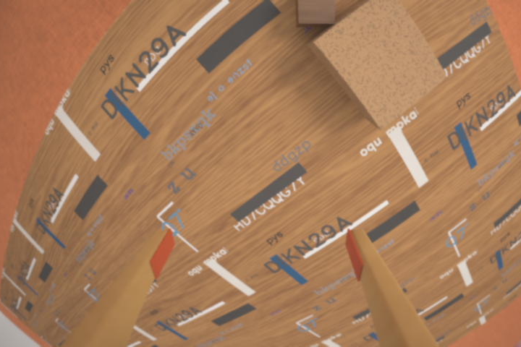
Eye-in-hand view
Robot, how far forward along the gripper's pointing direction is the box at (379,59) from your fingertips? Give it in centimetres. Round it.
19

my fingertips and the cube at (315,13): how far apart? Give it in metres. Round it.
0.25

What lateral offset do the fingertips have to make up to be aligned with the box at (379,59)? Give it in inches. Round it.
5 right

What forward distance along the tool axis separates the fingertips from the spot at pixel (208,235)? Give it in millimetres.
261

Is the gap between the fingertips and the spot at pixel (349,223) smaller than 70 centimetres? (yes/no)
yes

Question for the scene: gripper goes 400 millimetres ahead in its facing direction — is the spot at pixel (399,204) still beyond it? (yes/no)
no

